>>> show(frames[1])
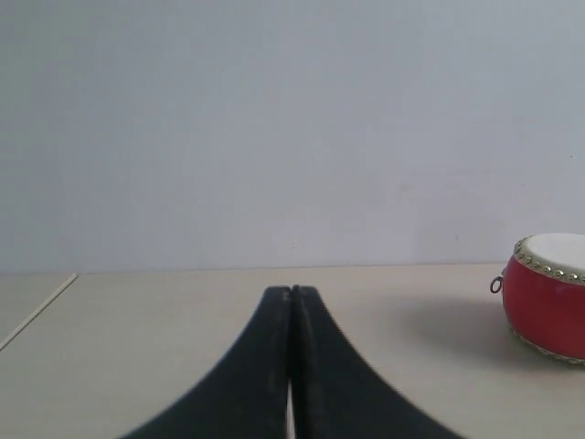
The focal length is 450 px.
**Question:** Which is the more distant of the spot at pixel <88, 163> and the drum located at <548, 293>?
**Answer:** the spot at pixel <88, 163>

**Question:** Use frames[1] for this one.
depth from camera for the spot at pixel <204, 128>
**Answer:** 24.3 inches

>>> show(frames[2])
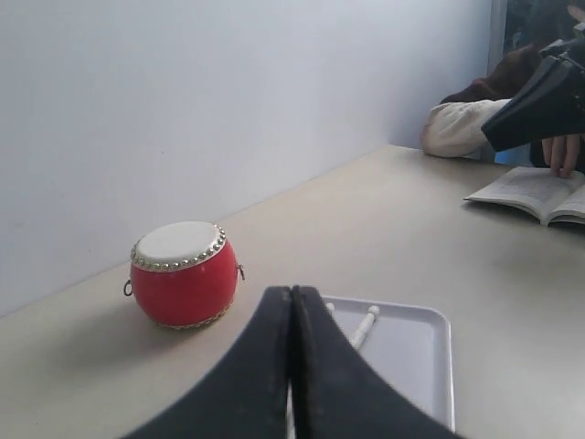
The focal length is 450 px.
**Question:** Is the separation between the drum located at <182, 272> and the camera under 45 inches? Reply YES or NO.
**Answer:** YES

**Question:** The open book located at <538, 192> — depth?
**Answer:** 30.4 inches

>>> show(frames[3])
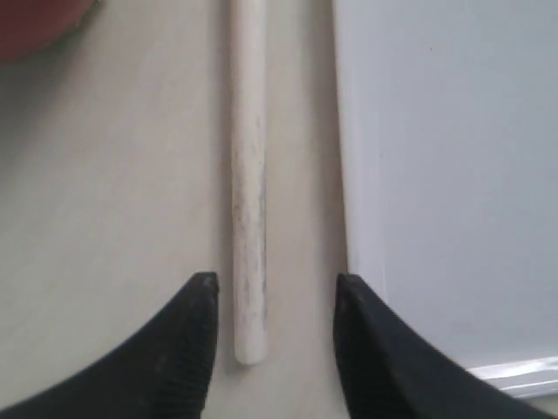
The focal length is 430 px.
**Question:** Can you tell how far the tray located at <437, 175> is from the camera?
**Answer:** 7.6 inches

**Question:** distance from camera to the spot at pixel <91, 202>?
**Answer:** 7.2 inches

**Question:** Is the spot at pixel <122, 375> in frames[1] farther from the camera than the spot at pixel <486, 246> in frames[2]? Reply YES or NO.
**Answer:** NO

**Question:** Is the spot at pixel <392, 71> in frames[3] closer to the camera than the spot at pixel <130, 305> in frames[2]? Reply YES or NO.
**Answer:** YES

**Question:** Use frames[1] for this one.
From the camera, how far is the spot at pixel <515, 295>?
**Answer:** 18.9 inches

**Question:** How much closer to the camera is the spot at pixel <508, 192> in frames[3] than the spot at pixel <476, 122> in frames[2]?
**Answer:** 29.9 inches

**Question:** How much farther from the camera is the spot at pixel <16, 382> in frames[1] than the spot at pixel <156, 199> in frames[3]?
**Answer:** 11.6 inches

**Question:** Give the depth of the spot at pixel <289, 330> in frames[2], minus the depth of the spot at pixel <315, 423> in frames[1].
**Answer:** 1.3 inches

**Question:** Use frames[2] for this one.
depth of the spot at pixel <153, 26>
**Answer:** 26.5 inches

